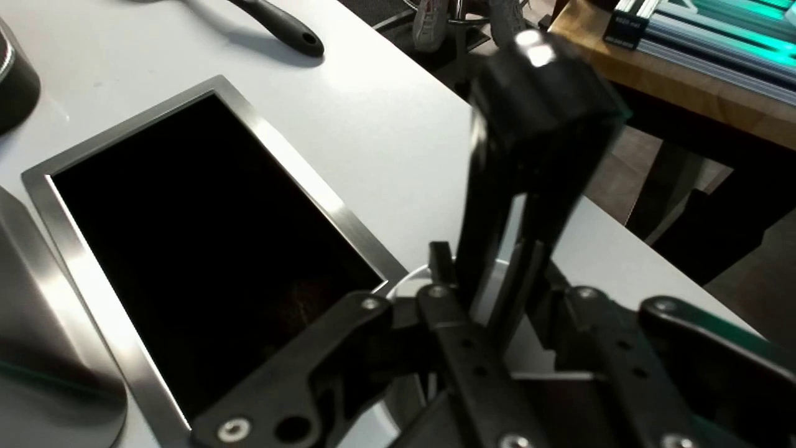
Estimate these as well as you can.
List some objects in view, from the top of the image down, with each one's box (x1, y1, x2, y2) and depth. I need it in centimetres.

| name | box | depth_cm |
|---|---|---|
| wooden table | [550, 0, 796, 284] | 50.0 |
| black kitchen utensil | [229, 0, 325, 58] | 44.3 |
| black tray with silver frame | [22, 76, 407, 447] | 35.1 |
| stainless steel container | [0, 188, 127, 448] | 23.4 |

